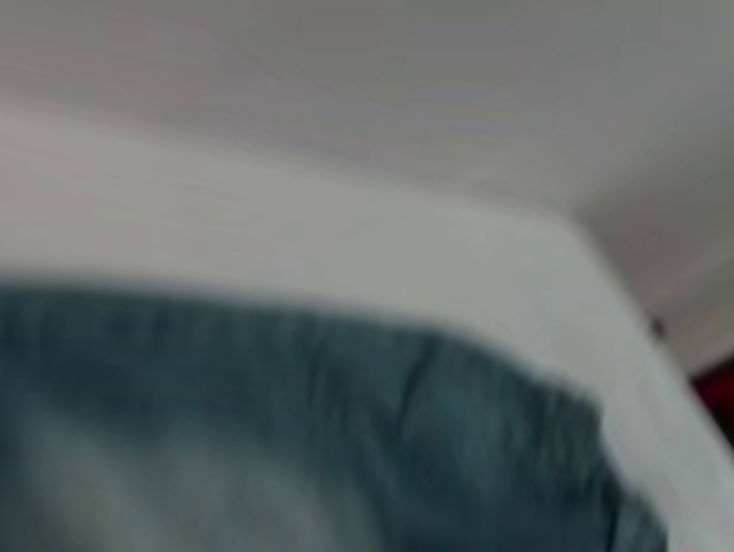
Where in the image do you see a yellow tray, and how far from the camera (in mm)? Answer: I don't see the yellow tray anywhere in the frame.
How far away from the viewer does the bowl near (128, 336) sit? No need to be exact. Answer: This photo doesn't show any bowl.
